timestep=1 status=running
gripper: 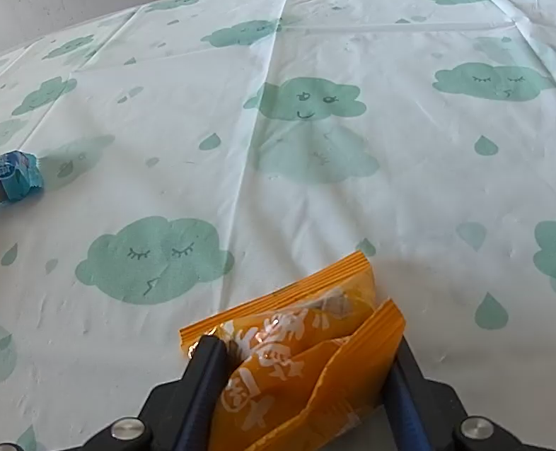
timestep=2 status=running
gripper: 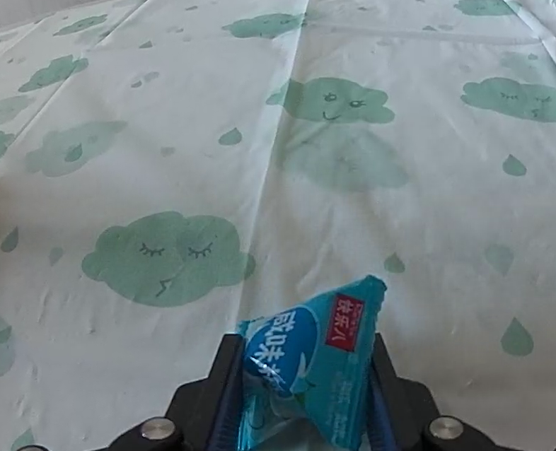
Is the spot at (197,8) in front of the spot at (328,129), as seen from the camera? no
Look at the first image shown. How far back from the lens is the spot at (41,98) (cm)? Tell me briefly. 31.9 cm from the camera.
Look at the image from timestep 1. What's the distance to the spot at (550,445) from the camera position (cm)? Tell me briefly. 9.4 cm from the camera.
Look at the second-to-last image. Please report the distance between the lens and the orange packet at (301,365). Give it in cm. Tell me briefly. 9.4 cm from the camera.
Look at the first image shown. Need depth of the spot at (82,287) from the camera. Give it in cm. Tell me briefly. It's about 16.9 cm away.
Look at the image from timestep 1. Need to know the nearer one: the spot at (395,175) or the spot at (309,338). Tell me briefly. Going with the spot at (309,338).
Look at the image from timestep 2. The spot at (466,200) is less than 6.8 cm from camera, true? no
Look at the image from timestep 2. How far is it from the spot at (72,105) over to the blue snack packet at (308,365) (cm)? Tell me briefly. Somewhere around 24.7 cm.
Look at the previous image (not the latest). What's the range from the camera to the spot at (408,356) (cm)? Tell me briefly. 9.7 cm from the camera.
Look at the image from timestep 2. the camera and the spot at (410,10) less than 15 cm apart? no
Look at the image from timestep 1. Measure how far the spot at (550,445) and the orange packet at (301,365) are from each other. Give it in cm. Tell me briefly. About 7.8 cm apart.
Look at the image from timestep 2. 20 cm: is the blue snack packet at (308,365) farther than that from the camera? no
